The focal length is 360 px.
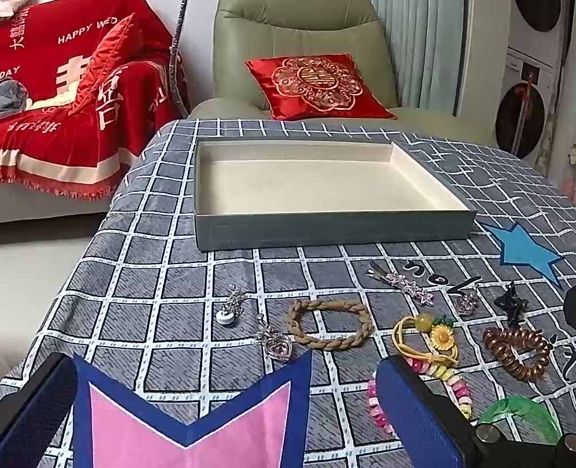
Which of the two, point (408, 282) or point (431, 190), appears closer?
point (408, 282)

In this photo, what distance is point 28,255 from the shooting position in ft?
3.559

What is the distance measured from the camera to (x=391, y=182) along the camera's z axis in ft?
1.522

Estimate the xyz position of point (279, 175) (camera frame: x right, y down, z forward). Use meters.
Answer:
(-0.010, -0.073, 0.442)

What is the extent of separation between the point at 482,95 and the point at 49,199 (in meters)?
1.785

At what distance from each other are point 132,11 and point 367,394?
174.1 centimetres

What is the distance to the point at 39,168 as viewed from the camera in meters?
0.917

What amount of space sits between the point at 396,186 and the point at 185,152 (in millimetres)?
299

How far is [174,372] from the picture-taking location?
199 mm

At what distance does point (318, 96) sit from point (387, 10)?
867mm

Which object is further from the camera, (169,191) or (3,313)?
(3,313)

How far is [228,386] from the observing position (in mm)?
195

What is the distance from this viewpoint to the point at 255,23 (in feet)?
4.224

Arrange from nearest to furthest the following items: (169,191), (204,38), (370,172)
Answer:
(169,191) → (370,172) → (204,38)

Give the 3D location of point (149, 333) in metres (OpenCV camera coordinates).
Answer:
(-0.094, 0.069, 0.225)

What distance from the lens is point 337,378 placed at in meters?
0.207

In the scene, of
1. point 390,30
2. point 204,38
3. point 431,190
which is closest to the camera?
point 431,190

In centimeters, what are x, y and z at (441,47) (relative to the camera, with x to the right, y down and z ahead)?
(65.5, -75.4, 122.4)

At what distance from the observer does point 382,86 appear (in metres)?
1.437

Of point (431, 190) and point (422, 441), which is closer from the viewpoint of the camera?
point (422, 441)

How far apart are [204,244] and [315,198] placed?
150mm

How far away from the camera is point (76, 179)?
96.2cm

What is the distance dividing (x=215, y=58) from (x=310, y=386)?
1426 millimetres
